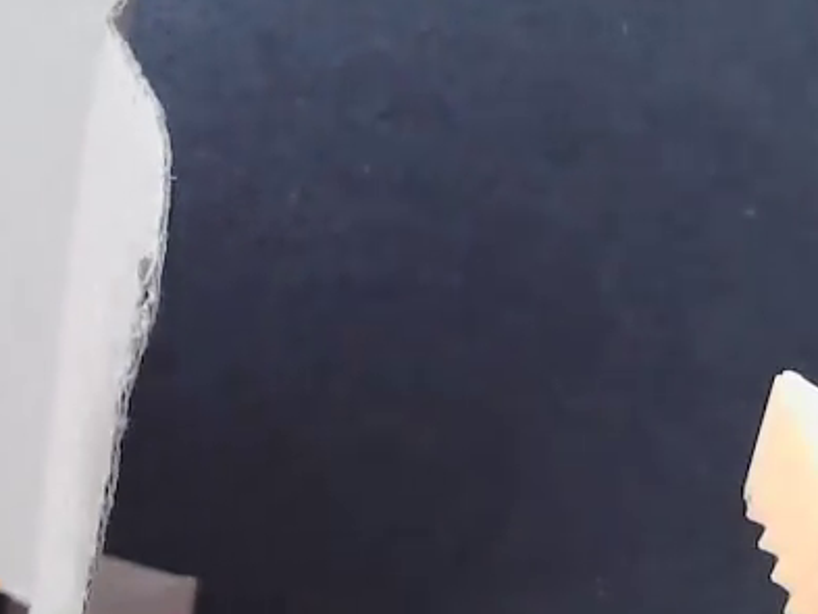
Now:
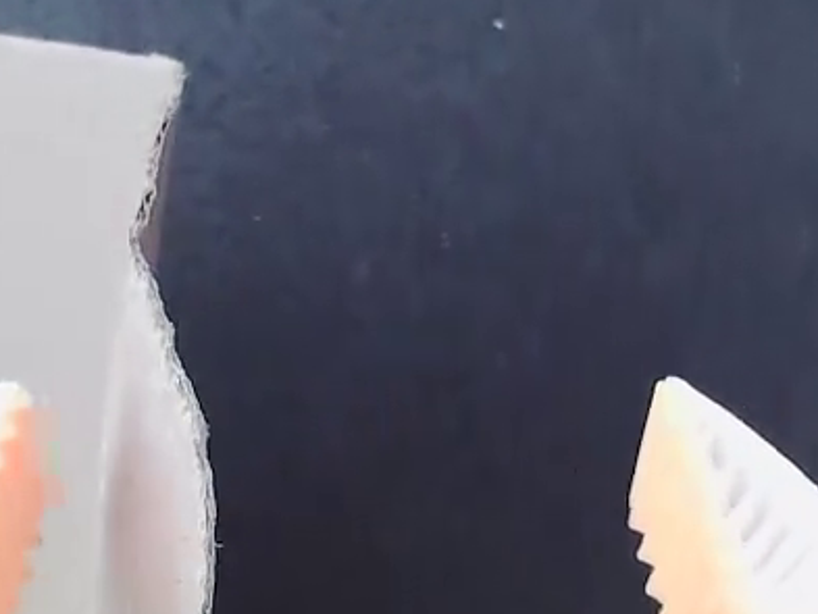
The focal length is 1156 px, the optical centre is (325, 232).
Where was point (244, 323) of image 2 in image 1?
[188, 250]
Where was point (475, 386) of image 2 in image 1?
[397, 303]
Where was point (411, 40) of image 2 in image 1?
[341, 7]
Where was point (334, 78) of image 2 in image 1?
[273, 38]
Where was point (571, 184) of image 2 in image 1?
[482, 128]
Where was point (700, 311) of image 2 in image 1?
[600, 237]
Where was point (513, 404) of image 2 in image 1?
[431, 320]
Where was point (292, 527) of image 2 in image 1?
[230, 435]
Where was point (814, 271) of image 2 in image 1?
[705, 204]
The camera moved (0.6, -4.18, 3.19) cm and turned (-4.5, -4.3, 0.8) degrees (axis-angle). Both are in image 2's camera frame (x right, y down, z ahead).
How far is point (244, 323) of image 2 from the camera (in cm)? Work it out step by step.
Match in image 1: (188, 250)
Lens distortion: small
With the camera's turn undone = (188, 250) rotated by (4.5, 4.3, -0.8) degrees = (275, 161)
Shift in y = 161 - 323 = -162 px
Pixels from centre = 161 - 232 = -71 px
Depth = (focal length · move down - pixels from centre · move ahead) / shift = (1156 · (-4.18) - (-71) · 3.19) / (-162) = (-4832.08 - (-226.49)) / (-162) = -4605.59 / (-162) = 28.4 cm
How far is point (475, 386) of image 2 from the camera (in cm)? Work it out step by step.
Match in image 1: (397, 303)
Lens distortion: small
With the camera's turn undone = (397, 303) rotated by (4.5, 4.3, -0.8) degrees = (485, 211)
Shift in y = 211 - 386 = -175 px
Pixels from centre = 211 - 232 = -21 px
Depth = (focal length · move down - pixels from centre · move ahead) / shift = (1156 · (-4.18) - (-21) · 3.19) / (-175) = (-4832.08 - (-66.99)) / (-175) = -4765.09 / (-175) = 27.2 cm
